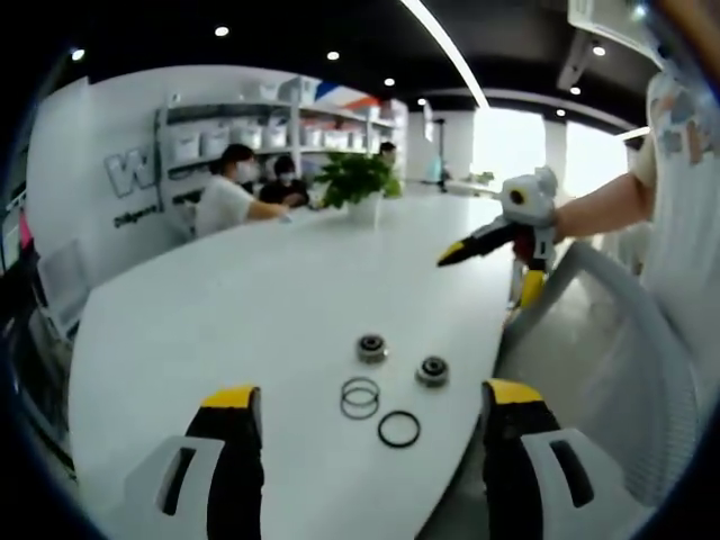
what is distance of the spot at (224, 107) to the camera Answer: 5.0 feet
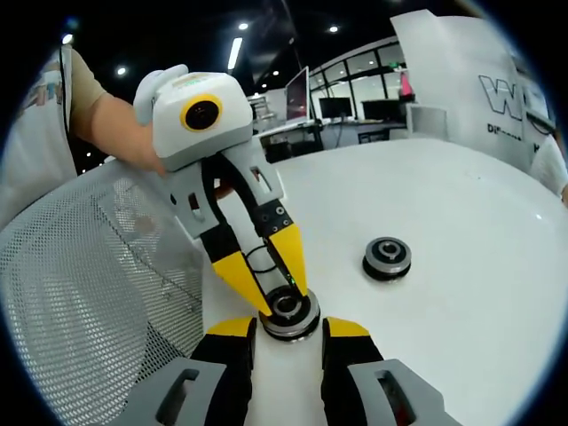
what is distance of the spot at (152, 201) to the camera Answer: 0.8 feet
